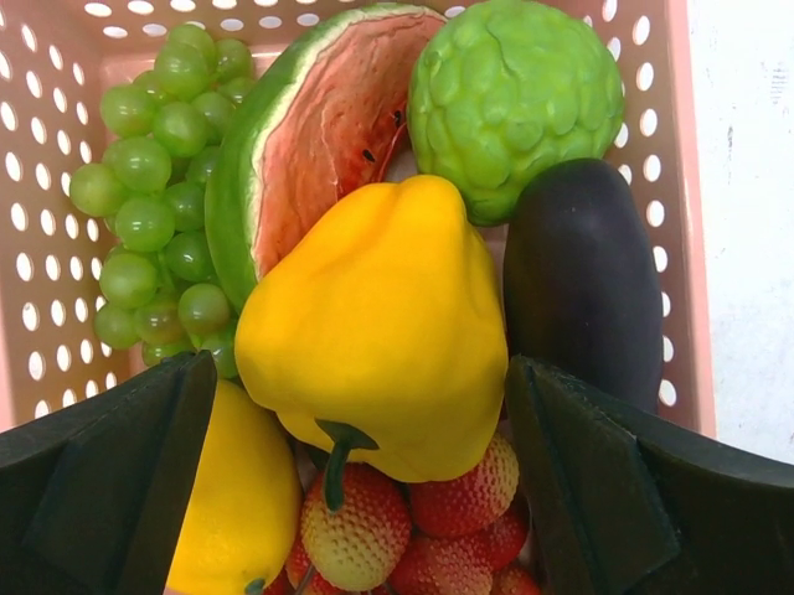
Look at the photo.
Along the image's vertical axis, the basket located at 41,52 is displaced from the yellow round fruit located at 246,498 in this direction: up.
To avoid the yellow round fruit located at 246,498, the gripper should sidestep right.
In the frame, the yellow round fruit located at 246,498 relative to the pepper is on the left.
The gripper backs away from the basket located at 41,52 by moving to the right.
